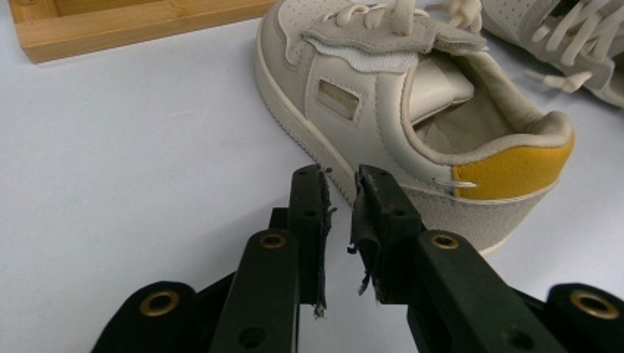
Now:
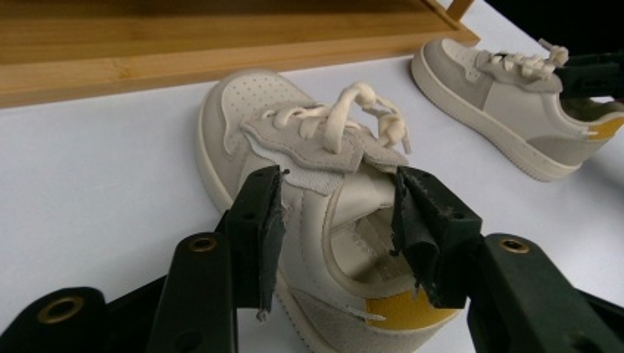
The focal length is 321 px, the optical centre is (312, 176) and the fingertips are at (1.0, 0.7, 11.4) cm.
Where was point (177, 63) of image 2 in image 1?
[228, 0]
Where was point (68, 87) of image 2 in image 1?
[134, 29]
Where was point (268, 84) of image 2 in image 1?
[323, 0]
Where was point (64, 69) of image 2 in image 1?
[128, 13]
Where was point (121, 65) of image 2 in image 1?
[178, 5]
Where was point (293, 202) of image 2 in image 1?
[366, 89]
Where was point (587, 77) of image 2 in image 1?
out of view
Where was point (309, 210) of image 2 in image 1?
[384, 91]
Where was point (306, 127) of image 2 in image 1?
[372, 17]
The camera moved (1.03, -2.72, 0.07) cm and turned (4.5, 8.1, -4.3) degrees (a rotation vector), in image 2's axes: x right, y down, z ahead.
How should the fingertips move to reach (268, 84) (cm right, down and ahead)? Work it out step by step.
Match in image 1: (323, 0)
Lens distortion: small
Corrected for the turn = (323, 0) rotated by (-4.5, -8.1, 4.3) degrees = (290, 31)
Parallax in y = 31 - 84 = -53 px
Pixels from centre = 31 - 176 = -145 px
Depth = (focal length × move down - pixels from centre × move ahead) / parallax = (321 × (-2.72) - (-145) × 0.07) / (-53) = (-873.12 - (-10.15)) / (-53) = -862.97 / (-53) = 16.3 cm
Right of the camera = (x - centre x) × depth / focal length = (268 - 312) × 16.3 / 321 = -2.2 cm
Down from the camera = (y - centre y) × depth / focal length = (84 - 176) × 16.3 / 321 = -4.7 cm
Offset = (right, down, depth) - fingertips = (-2.2, -4.7, 16.3) - (1.0, 0.7, 11.4) = (-3.2, -5.4, 4.9) cm
Would closing now pinch that exact spot? no
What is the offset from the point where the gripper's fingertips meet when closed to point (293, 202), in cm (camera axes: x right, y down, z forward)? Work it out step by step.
Match in image 1: (366, 89)
Lens distortion: small
Corrected for the turn = (366, 89) rotated by (-4.5, -8.1, 4.3) degrees = (325, 119)
Parallax in y = 119 - 202 = -83 px
Pixels from centre = 119 - 176 = -57 px
Depth = (focal length × move down - pixels from centre × move ahead) / parallax = (321 × (-2.72) - (-57) × 0.07) / (-83) = (-873.12 - (-3.99)) / (-83) = -869.13 / (-83) = 10.5 cm
Right of the camera = (x - centre x) × depth / focal length = (293 - 312) × 10.5 / 321 = -0.6 cm
Down from the camera = (y - centre y) × depth / focal length = (202 - 176) × 10.5 / 321 = 0.9 cm
Offset = (right, down, depth) - fingertips = (-0.6, 0.9, 10.5) - (1.0, 0.7, 11.4) = (-1.6, 0.2, -0.9) cm
Would closing now pinch that exact spot? yes
